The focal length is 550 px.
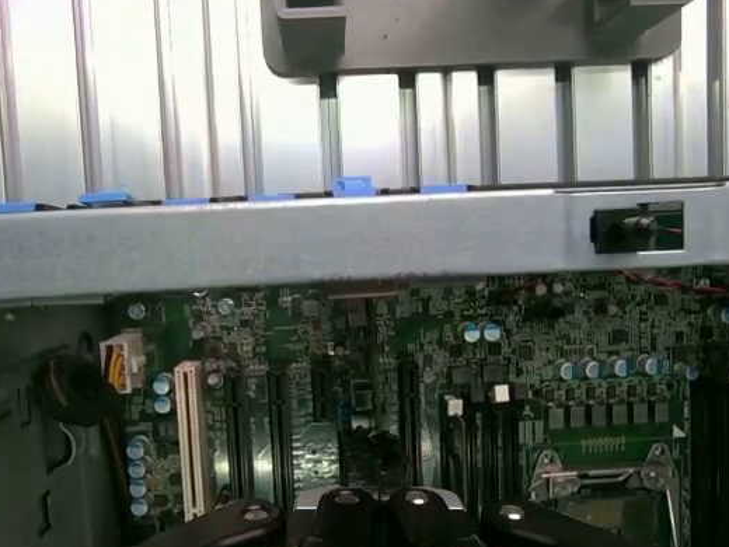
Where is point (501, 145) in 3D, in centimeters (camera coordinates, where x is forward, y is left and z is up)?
(28.2, -6.9, 6.5)

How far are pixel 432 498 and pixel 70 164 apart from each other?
24.4 cm

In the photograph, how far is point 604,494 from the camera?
0.271 m

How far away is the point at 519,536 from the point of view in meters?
0.094

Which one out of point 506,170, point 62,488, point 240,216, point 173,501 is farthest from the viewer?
point 506,170

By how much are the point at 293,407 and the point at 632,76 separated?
9.44 inches

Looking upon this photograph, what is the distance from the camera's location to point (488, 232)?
0.111 metres

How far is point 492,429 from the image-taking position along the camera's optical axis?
26.4cm

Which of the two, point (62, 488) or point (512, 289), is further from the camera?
point (512, 289)

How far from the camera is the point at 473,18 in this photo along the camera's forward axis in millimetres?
273

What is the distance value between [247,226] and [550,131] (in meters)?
0.220

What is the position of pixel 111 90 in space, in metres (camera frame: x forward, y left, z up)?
(0.267, 0.125, 0.090)

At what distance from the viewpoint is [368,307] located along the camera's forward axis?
0.260 m

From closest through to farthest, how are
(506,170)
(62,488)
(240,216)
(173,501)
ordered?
1. (240,216)
2. (62,488)
3. (173,501)
4. (506,170)

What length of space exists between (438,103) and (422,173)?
36 mm

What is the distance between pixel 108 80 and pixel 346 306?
16.1 centimetres

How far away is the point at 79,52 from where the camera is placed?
265 mm

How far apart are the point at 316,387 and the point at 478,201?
0.558 feet

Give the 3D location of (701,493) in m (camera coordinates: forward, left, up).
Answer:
(0.274, -0.166, -0.108)

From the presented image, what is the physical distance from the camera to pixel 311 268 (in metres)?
0.109

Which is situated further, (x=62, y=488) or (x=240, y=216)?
(x=62, y=488)

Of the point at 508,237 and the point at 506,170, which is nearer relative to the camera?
the point at 508,237

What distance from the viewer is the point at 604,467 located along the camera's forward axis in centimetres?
27.1
